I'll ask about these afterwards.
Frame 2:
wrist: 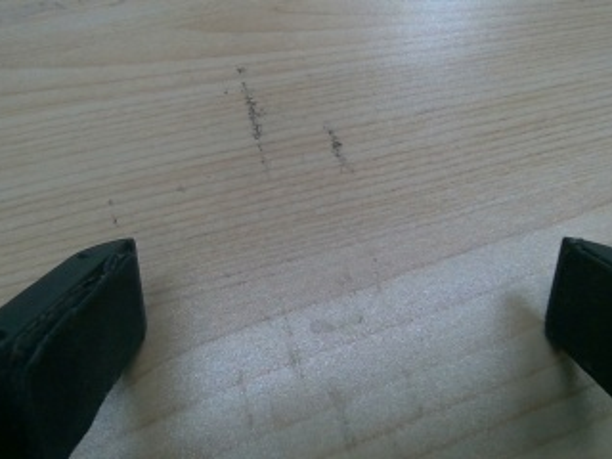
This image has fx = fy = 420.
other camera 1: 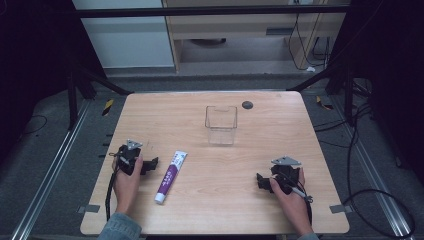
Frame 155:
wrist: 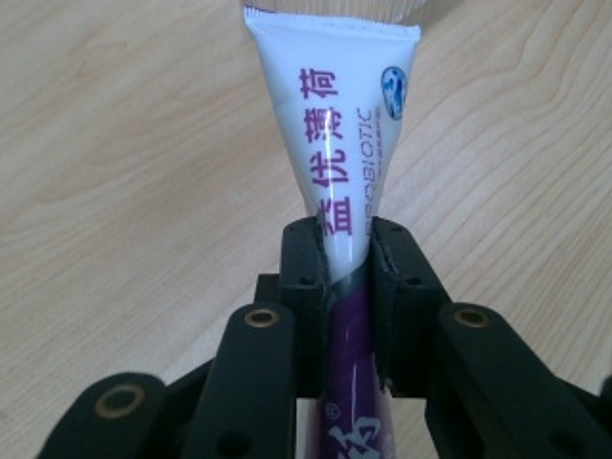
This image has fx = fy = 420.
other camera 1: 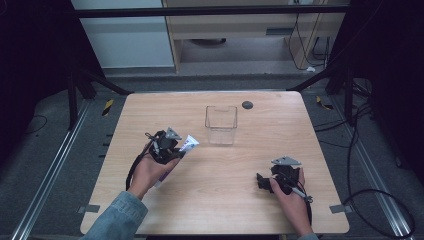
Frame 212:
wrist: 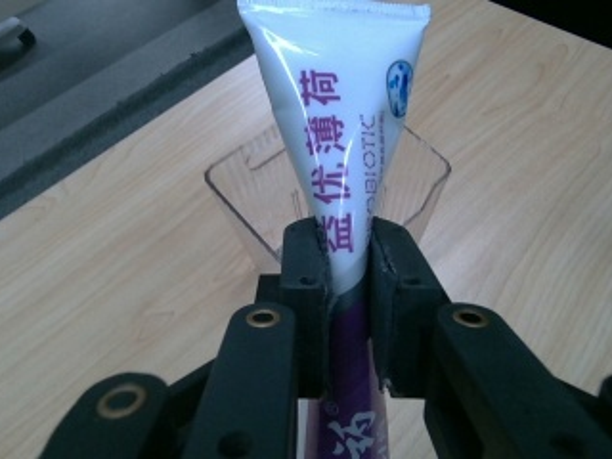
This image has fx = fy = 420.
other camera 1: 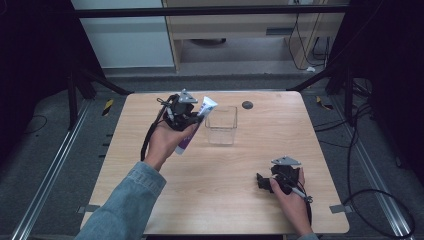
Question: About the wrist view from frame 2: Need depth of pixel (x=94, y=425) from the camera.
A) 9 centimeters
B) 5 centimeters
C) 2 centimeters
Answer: A) 9 centimeters

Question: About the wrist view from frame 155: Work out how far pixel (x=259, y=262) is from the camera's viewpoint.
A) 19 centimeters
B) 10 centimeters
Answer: A) 19 centimeters

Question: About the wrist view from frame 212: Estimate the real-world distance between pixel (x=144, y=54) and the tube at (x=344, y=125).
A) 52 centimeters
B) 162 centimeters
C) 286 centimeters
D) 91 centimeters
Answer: B) 162 centimeters

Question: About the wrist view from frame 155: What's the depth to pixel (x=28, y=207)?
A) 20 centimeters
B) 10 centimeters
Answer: A) 20 centimeters

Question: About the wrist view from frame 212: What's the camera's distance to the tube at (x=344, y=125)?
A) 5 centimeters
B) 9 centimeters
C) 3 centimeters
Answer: B) 9 centimeters

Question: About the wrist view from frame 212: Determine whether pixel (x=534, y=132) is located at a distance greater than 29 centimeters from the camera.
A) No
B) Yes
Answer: B) Yes

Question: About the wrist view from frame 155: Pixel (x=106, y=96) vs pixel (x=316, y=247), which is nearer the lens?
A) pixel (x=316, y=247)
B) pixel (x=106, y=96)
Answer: A) pixel (x=316, y=247)

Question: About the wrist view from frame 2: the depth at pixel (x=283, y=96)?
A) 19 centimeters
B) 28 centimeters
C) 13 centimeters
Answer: C) 13 centimeters

